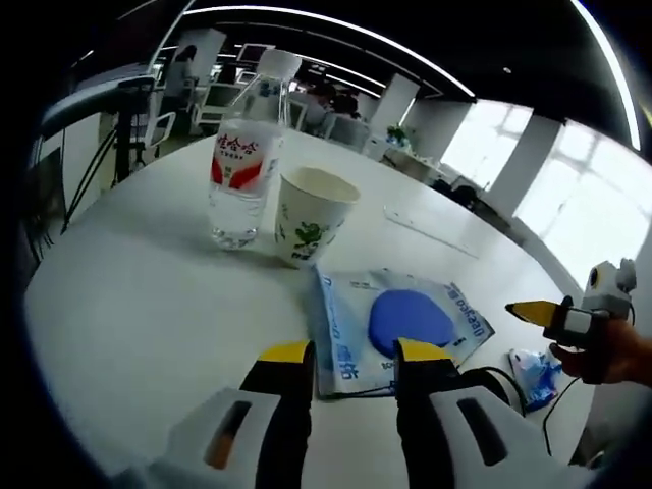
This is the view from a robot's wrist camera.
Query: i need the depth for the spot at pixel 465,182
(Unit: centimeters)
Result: 259.8 cm.
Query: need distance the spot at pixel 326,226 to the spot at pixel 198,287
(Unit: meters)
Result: 0.119 m.
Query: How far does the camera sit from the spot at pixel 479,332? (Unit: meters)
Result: 0.214 m.
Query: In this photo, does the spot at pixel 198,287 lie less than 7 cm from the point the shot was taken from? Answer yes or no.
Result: No.
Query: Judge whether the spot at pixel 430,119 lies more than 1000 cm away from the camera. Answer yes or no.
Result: No.
